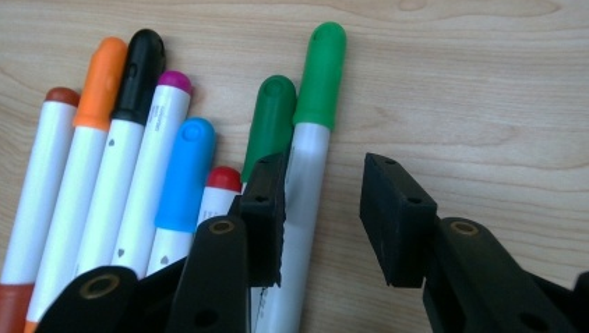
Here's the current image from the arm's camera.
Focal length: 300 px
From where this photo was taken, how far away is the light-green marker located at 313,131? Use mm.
116 mm.
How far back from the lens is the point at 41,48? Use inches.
6.6 in.
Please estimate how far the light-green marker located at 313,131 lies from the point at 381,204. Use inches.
1.7 in.
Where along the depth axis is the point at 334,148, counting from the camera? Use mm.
129 mm.
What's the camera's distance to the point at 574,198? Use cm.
11.1 cm.
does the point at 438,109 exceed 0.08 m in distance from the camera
Yep.
